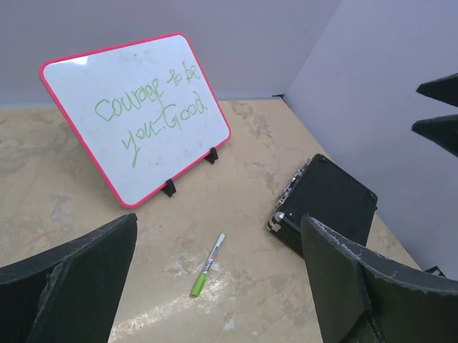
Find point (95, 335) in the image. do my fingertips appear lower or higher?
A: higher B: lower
A
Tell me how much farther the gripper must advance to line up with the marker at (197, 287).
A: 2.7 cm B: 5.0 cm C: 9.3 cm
C
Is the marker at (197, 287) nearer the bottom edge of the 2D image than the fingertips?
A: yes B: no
A
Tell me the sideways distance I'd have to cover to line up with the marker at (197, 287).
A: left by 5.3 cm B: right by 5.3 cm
A
